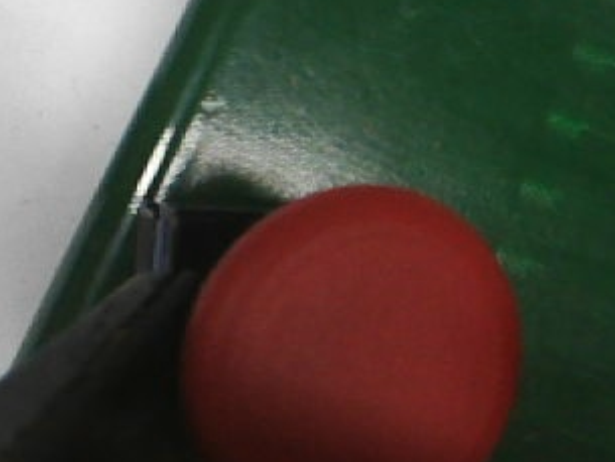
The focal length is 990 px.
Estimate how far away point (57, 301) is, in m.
0.171
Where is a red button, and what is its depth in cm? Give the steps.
Location: (351, 348)
Opposite edges: (184, 365), (517, 365)
Size in the image = 517 − 184 = 333 px
True size ≈ 3.5 cm
Distance from the camera = focal length × true size ÷ size in the image = 990 × 3.5 ÷ 333 = 10.4 cm
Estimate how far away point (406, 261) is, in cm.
10.5
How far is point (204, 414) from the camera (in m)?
0.099
